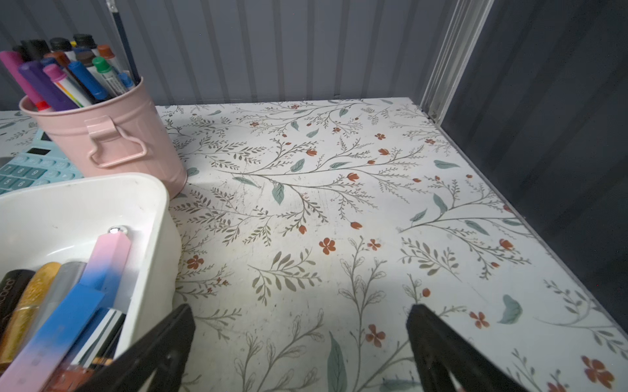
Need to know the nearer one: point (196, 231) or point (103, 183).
point (103, 183)
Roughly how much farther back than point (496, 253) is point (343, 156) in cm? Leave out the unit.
10.6
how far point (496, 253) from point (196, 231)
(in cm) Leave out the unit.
30.4
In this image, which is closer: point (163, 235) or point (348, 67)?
point (163, 235)
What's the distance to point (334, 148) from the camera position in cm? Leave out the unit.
33.6
